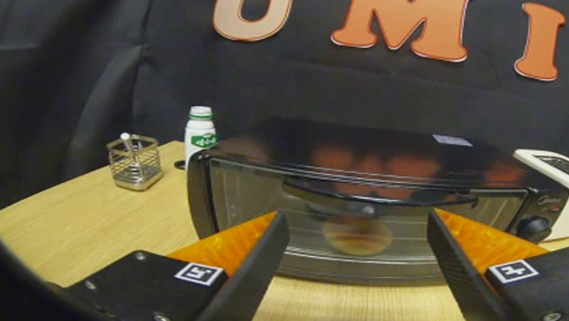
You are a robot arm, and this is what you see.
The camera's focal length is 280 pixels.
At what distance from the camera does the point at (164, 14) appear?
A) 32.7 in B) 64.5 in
A
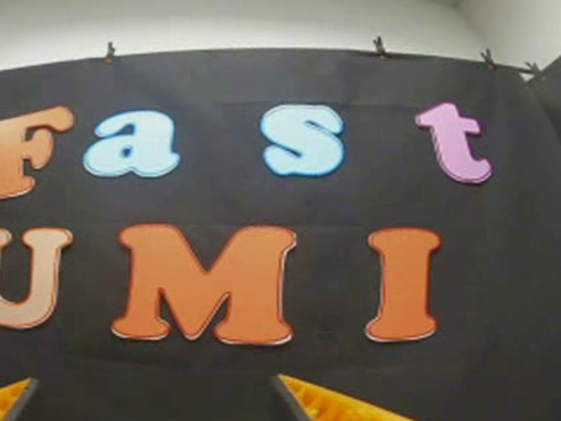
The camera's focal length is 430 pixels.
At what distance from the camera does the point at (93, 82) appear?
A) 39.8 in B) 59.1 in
A
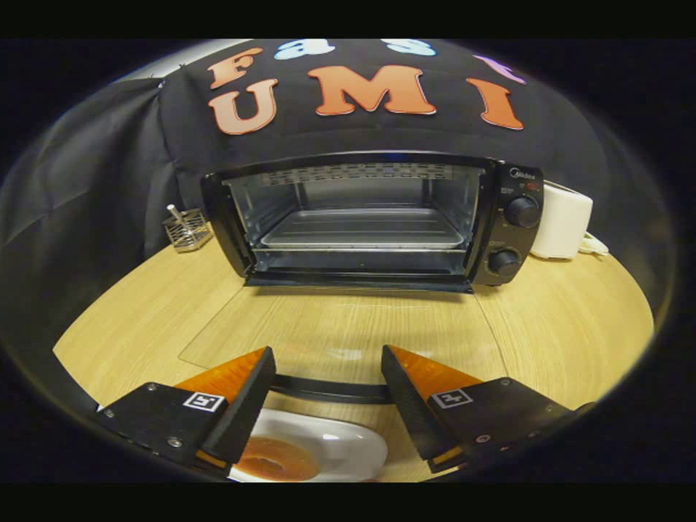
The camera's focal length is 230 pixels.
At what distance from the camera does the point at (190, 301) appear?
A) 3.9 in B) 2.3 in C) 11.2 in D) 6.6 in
C
